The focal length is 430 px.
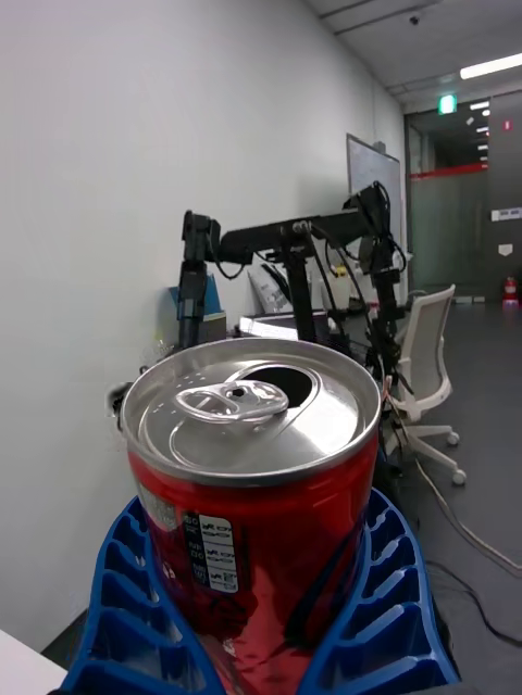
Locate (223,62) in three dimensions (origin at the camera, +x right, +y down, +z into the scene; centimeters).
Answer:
(-16.9, -145.5, 212.4)

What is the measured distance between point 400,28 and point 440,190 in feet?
9.529

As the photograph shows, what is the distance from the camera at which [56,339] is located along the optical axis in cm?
137.4

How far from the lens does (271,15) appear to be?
8.336 feet

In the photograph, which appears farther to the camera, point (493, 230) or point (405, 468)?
point (493, 230)

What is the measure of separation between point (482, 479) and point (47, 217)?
223.4 cm

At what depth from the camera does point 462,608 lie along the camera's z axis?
1.439 metres

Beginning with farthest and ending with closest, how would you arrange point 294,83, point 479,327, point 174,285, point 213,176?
point 479,327 > point 294,83 > point 213,176 > point 174,285

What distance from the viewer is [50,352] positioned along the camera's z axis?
136.0 cm

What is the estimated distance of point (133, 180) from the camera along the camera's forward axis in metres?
1.633

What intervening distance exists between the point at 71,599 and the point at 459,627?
4.279 ft

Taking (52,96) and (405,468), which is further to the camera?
(405,468)

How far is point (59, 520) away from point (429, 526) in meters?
1.485

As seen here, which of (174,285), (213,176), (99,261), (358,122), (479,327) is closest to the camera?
(99,261)

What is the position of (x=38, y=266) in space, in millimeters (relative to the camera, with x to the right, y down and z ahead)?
(-678, -262, 1316)

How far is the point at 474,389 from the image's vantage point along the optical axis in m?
3.216

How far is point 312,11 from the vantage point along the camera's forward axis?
3.067 m

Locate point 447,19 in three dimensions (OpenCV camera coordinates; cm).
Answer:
(163.2, -285.0, 361.6)

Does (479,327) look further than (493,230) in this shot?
No

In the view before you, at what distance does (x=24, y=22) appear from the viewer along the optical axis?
4.133 ft

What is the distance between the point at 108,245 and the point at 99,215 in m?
0.108

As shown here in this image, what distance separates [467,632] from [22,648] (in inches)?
55.67

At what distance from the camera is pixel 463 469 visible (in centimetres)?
222.4
